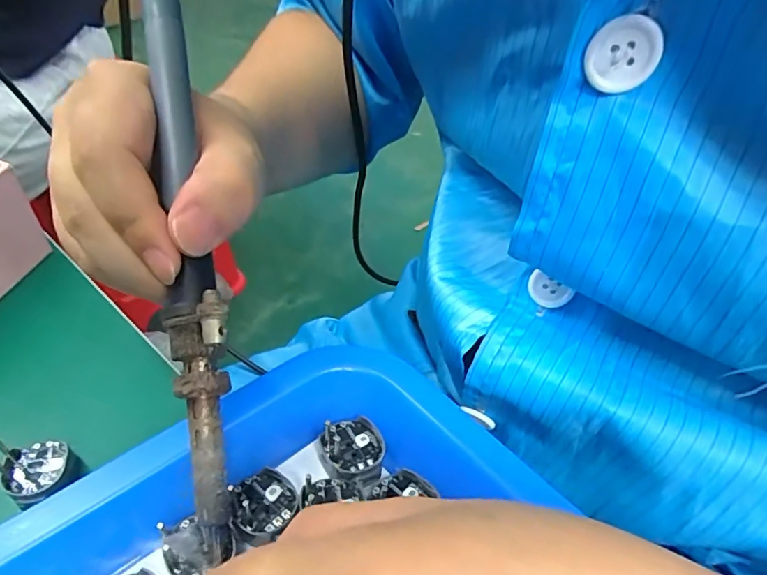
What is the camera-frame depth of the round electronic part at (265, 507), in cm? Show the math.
Opposite edges: (265, 467), (265, 544)
Actual size across the view ≈ 3.0 cm
Apparent size = 544 − 467 = 77 px
Focal length ≈ 510 px
Distance = focal length × actual size / apparent size = 510 × 3.0 / 77 = 19.9 cm
